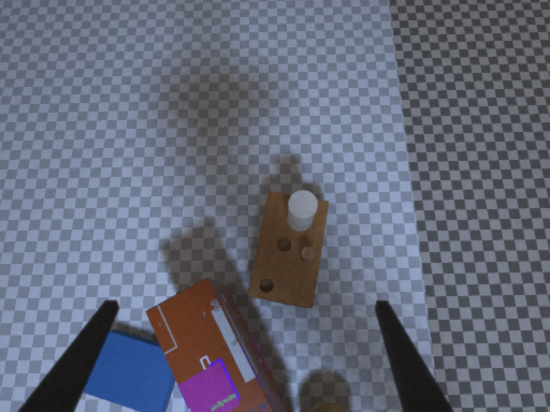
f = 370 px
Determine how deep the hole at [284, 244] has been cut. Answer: 11 mm
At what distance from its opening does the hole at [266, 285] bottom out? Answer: 14 mm
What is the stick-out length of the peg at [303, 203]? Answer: 65 mm
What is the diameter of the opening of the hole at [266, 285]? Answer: 16 mm
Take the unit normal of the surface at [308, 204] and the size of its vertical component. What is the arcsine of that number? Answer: 90°
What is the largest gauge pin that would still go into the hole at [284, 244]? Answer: 17 mm
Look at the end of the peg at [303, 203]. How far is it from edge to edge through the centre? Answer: 30 mm
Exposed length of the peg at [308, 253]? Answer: 28 mm
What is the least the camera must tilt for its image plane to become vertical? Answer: 74°
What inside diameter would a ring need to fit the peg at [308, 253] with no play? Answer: 15 mm
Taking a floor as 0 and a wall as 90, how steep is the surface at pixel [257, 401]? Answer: 0°
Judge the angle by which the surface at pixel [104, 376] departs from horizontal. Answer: 0°
